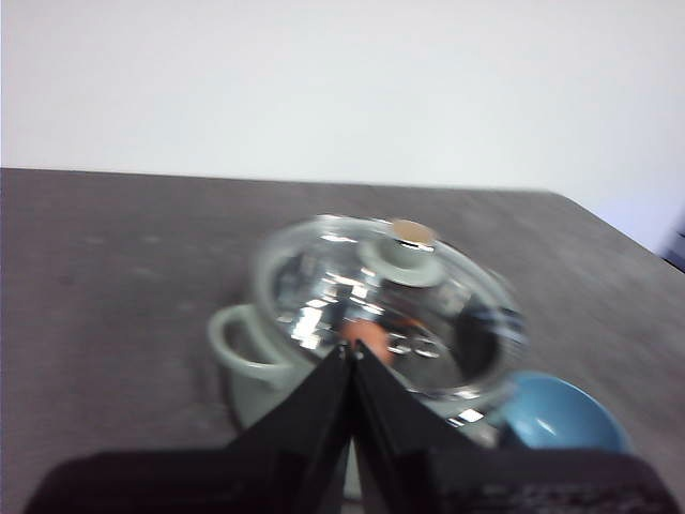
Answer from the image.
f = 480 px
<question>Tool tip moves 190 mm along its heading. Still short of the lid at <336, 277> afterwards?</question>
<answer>yes</answer>
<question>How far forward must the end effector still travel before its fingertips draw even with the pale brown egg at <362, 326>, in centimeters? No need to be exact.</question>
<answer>28 cm</answer>
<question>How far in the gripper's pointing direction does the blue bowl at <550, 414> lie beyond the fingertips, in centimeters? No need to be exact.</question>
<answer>29 cm</answer>
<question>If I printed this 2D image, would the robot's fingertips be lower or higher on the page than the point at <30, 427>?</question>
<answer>higher</answer>
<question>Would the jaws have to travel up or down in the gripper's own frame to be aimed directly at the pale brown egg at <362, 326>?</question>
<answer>down</answer>
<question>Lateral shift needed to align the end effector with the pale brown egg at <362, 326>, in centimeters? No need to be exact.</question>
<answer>right: 1 cm</answer>
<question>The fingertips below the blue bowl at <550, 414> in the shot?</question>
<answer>no</answer>
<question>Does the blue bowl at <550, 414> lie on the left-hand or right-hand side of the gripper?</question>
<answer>right</answer>
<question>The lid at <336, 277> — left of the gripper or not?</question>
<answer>yes</answer>
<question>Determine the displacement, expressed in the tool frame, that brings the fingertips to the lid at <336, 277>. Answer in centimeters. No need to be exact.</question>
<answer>left: 1 cm, down: 11 cm, forward: 31 cm</answer>
